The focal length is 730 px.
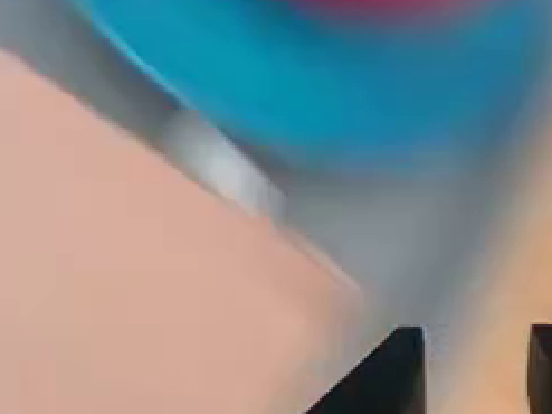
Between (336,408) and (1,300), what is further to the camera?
(1,300)

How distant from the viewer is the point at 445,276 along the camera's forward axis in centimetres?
33.1

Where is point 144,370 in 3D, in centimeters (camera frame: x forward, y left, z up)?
(27.5, 4.6, -5.9)

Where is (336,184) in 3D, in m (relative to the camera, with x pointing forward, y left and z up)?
(0.333, -0.029, 0.010)

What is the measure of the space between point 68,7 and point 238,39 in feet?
0.229

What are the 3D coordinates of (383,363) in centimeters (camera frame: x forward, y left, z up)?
(8.9, -1.3, -1.9)

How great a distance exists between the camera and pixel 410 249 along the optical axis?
330 mm

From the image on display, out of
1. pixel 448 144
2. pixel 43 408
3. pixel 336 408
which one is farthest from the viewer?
pixel 448 144

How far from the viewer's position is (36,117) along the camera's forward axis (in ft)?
0.988

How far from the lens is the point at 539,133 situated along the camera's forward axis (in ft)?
1.264

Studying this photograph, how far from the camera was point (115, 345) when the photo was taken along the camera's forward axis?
0.904 ft

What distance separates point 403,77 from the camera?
36.0 cm

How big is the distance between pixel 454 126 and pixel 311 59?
3.13 inches

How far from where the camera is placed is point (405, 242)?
13.04 inches

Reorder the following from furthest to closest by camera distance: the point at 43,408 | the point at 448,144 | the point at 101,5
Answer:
the point at 448,144
the point at 101,5
the point at 43,408

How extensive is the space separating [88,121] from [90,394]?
4.21 inches

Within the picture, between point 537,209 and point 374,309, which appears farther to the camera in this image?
point 537,209

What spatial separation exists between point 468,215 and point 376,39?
0.329 ft

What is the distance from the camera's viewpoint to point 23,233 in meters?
0.282

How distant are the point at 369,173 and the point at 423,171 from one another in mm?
29

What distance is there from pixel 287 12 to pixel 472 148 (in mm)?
113

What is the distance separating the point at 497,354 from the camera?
0.324 meters
